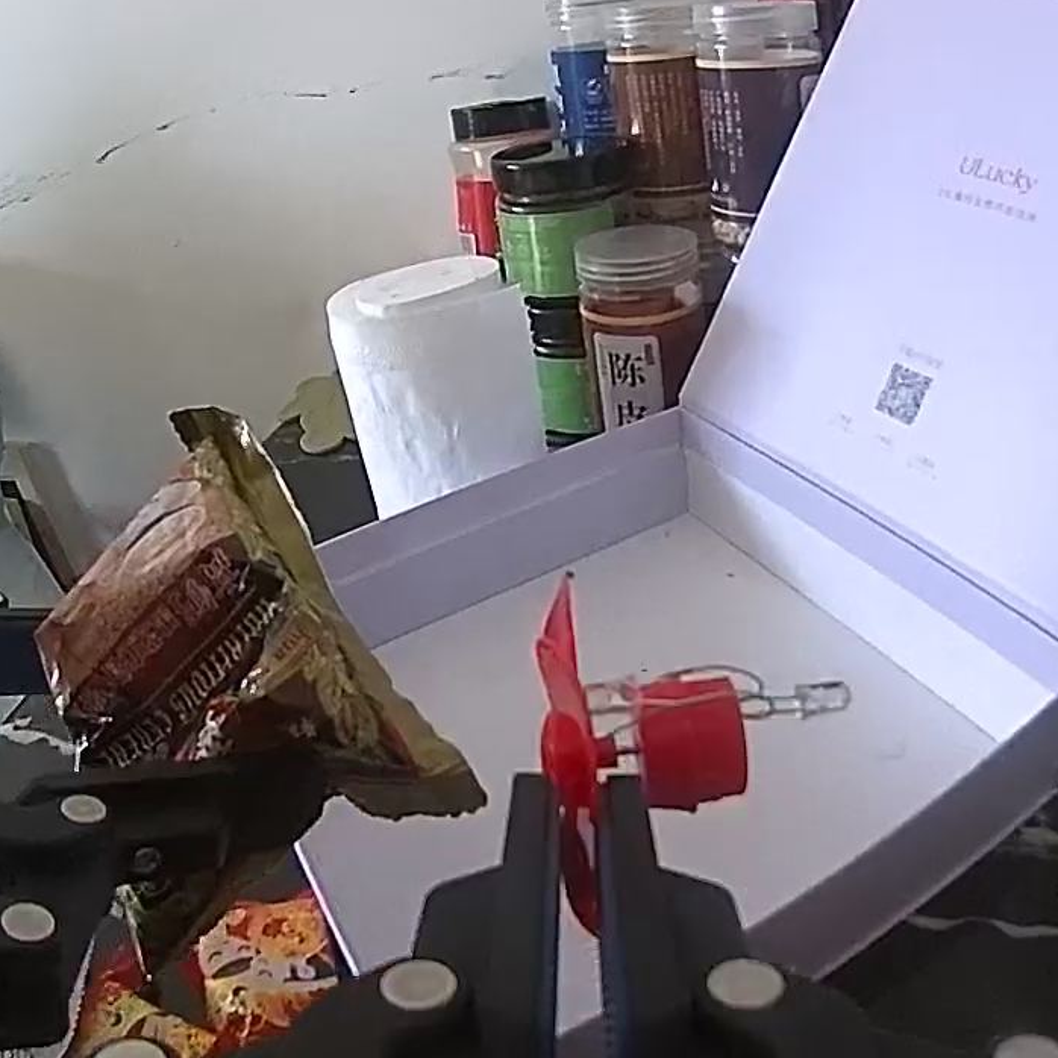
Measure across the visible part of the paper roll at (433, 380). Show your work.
True size: about 8.1 cm
Edges: (349, 404), (533, 353)
Apparent size = sqrt((533 - 349)^2 + (404 - 353)^2) = 191 px
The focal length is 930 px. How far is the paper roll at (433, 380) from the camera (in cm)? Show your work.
Depth = focal length * true size / apparent size = 930 * 8.1 / 191 = 39.4 cm
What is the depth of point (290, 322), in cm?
69.2
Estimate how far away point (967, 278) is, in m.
0.298
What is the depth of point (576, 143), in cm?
48.0
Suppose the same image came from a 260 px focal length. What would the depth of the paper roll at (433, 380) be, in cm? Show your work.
Depth = focal length * true size / apparent size = 260 * 8.1 / 191 = 11.0 cm
